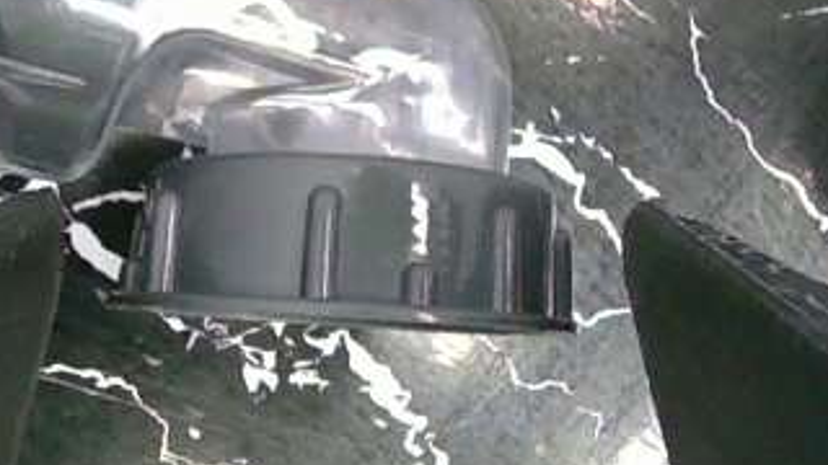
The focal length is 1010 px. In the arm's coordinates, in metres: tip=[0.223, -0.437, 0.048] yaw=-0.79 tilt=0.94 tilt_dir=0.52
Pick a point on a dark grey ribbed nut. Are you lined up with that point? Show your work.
Dark grey ribbed nut: at (415, 226)
Where the gripper would land if it went straight down: (340, 225)
Gap right in the image: about 0.001 m
Gap up in the image: about 0.002 m
Image right, in the arm's axes = (cos(yaw), sin(yaw)) = (cos(-0.79), sin(-0.79)) = (0.704, -0.710)
Image up, in the arm's axes = (-sin(yaw), cos(yaw)) = (0.710, 0.704)
Move = gap right * image right + gap up * image up = 0.001 * (0.704, -0.710) + 0.002 * (0.710, 0.704) = (0.002, 0.001) m
Target = tip + move = (0.223, -0.437) + (0.002, 0.001) = (0.225, -0.436) m
Distance to move = sqrt(0.002^2 + 0.001^2) = 0.002 m
Lined up (within 0.02 m)? 0.002 < 0.02, so yes
